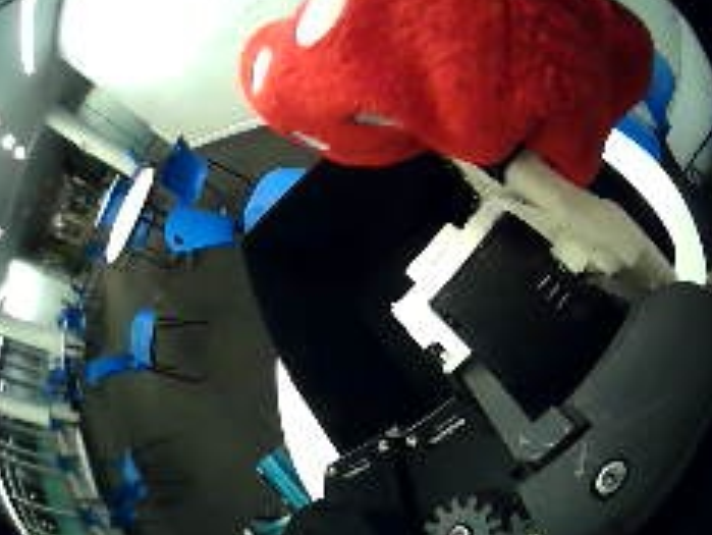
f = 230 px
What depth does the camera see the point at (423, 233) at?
0.44 m.
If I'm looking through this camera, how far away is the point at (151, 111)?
2.17 m.
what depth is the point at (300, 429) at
0.42 m.
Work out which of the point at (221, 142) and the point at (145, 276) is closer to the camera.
The point at (145, 276).
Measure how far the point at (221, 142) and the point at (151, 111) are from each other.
1.37 m.
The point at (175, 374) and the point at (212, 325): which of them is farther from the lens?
The point at (212, 325).
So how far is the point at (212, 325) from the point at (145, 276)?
1.92 m.
